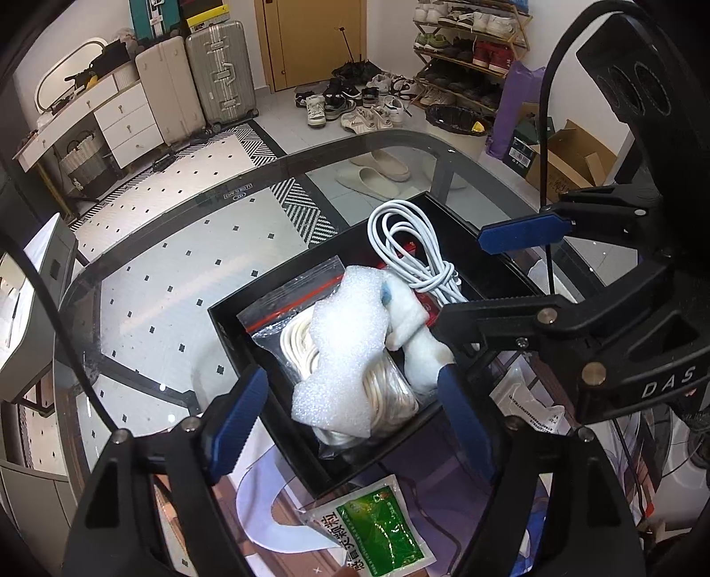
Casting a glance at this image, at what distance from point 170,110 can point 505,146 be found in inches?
73.71

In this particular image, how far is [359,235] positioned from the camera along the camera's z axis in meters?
0.18

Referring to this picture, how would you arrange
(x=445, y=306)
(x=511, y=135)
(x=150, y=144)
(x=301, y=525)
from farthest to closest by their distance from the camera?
(x=150, y=144)
(x=511, y=135)
(x=301, y=525)
(x=445, y=306)

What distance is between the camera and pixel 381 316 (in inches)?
5.53

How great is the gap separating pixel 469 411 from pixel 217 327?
0.13 metres

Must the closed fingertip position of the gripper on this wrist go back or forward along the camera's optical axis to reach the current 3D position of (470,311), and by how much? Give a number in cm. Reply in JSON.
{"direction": "back", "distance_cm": 2.9}

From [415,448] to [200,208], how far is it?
374 millimetres

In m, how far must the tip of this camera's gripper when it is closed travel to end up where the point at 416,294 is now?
0.09

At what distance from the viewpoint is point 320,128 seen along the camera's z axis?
4.103 ft

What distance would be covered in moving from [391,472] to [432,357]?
8.6 cm

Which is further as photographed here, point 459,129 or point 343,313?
point 459,129

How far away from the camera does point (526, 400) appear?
164 mm

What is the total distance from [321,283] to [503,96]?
1405 millimetres

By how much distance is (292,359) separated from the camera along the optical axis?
0.479 feet

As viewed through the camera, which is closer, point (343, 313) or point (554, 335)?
point (554, 335)

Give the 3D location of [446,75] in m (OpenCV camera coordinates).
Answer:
(0.551, -1.306, 1.162)

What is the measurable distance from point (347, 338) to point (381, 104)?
1529 mm

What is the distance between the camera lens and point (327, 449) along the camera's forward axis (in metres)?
0.13

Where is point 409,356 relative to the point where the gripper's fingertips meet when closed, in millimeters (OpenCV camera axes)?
(37, 6, 43)

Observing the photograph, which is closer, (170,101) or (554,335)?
(554,335)

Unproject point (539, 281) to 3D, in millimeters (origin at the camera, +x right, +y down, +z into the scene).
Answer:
(196, -15, 239)

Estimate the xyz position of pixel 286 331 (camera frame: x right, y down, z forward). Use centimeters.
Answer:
(-4.0, 2.2, 16.1)

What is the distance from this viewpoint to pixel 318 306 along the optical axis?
0.473 feet

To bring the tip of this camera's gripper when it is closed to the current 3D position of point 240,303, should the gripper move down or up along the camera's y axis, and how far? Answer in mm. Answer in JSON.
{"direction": "up", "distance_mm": 30}

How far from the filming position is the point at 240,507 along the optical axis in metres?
0.14

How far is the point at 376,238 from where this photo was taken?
0.17m

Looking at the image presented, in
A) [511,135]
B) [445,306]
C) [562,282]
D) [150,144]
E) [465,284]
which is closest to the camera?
[445,306]
